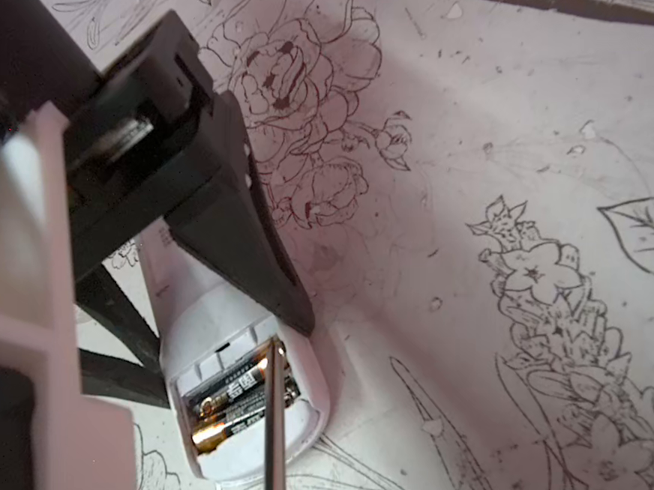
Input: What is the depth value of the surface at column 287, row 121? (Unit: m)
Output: Looks like 0.227 m.
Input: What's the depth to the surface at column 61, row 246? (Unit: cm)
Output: Maybe 9.2 cm.
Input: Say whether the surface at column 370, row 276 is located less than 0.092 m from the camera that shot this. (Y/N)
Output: N
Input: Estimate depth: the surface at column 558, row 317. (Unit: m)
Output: Its depth is about 0.158 m.
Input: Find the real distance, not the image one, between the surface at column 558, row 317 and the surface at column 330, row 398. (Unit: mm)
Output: Best guess: 75 mm.
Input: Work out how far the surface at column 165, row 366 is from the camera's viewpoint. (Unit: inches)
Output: Its depth is about 7.4 in.
